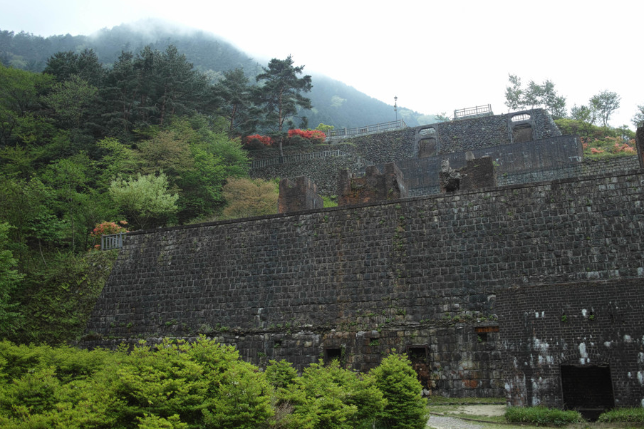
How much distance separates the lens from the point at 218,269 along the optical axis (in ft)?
64.2

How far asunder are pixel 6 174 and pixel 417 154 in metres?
29.0

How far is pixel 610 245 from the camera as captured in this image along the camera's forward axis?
15.1m

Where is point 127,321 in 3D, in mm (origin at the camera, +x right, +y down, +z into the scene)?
(-7096, 3892, 19933)

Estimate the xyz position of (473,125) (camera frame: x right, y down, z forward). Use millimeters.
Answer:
(12257, -7238, 43699)

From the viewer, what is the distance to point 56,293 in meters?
24.6

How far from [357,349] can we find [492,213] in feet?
19.3

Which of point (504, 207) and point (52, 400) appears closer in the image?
point (52, 400)

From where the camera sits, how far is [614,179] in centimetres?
1582

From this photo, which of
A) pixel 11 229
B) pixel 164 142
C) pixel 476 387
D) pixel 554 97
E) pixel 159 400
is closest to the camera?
pixel 159 400

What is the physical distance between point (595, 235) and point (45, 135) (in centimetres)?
3936

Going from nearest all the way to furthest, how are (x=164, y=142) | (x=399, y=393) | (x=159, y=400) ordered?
(x=159, y=400), (x=399, y=393), (x=164, y=142)

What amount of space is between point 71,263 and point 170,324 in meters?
9.63

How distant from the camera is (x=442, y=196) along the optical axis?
57.6 feet

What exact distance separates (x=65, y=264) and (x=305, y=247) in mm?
13993

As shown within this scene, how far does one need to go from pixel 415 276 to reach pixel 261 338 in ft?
17.7

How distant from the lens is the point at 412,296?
16.6 m

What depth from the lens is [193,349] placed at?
873cm

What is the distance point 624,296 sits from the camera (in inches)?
478

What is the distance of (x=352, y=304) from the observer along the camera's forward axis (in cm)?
1716

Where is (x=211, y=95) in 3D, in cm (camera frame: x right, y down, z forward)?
(-992, -1070, 4845)

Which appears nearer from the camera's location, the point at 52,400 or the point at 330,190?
the point at 52,400

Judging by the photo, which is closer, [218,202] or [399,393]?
[399,393]
